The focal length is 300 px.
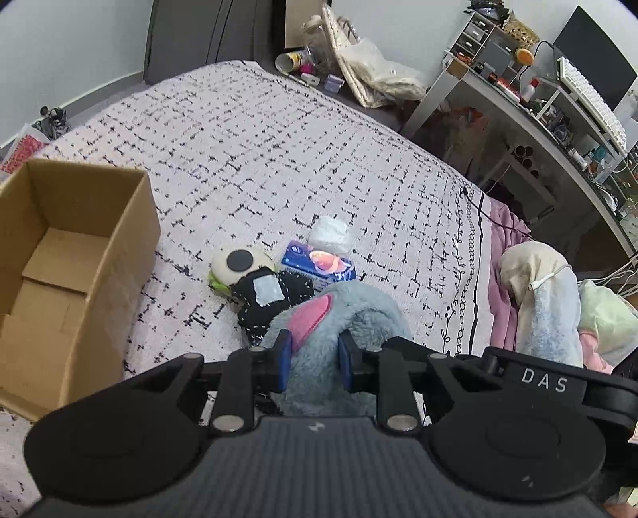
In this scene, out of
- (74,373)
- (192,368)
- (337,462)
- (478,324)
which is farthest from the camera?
(478,324)

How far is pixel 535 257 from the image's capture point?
1.225 feet

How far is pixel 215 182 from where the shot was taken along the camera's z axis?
337 millimetres

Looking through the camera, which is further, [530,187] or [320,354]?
[530,187]

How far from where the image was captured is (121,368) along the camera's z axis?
0.185 metres

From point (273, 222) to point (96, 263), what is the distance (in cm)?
19.8

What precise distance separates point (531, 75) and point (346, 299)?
1066 millimetres

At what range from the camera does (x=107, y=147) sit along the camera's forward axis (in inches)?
12.45

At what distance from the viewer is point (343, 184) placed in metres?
0.419

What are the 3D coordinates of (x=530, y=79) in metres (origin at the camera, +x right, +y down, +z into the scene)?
(0.705, -0.613, 0.635)

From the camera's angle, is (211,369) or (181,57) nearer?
(211,369)

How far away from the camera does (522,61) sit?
55.3cm

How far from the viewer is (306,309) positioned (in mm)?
144

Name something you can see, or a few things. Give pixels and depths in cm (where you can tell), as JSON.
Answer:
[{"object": "cardboard box", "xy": [132, 239], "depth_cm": 19.1}, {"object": "cluttered desk", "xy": [518, 100]}, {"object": "blue tissue pack", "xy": [319, 267], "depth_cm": 27.2}, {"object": "patterned bedspread", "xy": [279, 159], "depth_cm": 40.2}]

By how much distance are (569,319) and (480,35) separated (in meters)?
0.814

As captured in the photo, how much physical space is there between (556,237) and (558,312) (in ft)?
2.828

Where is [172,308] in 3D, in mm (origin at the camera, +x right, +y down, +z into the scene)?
(-129, 37, 242)

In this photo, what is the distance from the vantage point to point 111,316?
0.165 m
